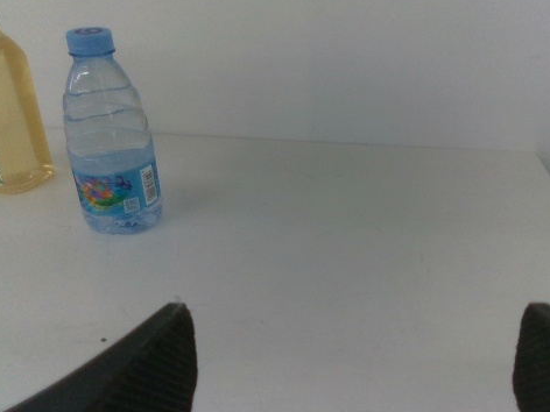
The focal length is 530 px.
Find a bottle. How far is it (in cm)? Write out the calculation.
Pixel: (110, 137)
Edge pixels: (86, 28), (127, 233)
Size in pixels = sqrt((127 - 86)^2 + (233 - 28)^2) = 209 px
Actual size ≈ 16.3 cm
Distance = focal length * actual size / size in pixels = 530 * 16.3 / 209 = 41.3 cm
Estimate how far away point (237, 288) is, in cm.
39.0
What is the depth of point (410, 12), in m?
0.556
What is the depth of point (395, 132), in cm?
62.5
